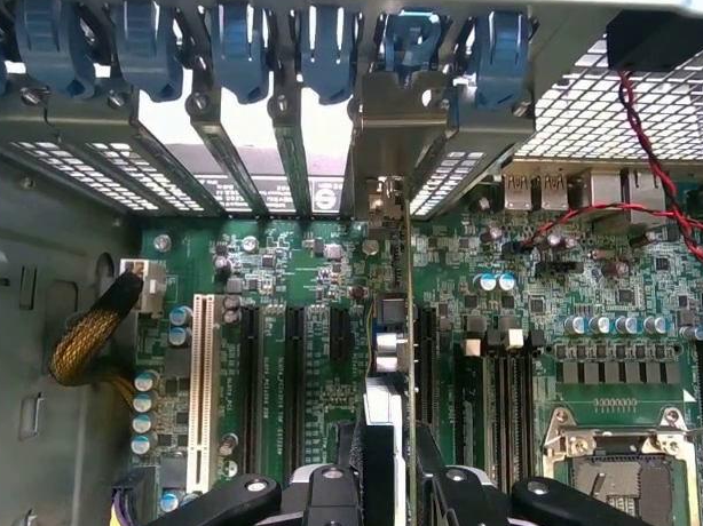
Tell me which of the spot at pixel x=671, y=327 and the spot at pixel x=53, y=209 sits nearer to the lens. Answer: the spot at pixel x=53, y=209
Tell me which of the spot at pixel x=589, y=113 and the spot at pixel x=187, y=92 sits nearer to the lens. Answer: the spot at pixel x=187, y=92
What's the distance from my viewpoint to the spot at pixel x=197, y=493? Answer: roughly 0.201 m
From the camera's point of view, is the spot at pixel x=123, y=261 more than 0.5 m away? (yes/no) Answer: no
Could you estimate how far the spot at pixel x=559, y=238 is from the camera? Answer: roughly 0.218 m
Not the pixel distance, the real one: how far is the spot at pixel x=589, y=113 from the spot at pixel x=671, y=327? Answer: roughly 0.138 m
